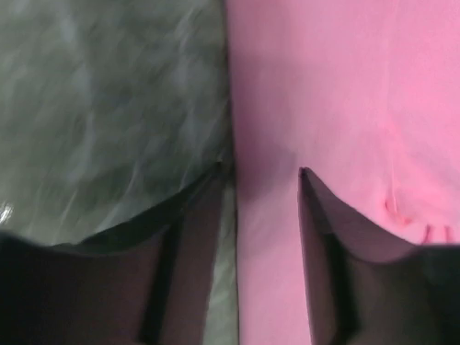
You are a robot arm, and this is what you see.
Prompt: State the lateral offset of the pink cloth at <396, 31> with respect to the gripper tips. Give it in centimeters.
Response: Right 6.0cm.

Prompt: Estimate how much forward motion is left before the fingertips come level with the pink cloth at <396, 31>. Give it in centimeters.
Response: 5.9cm.

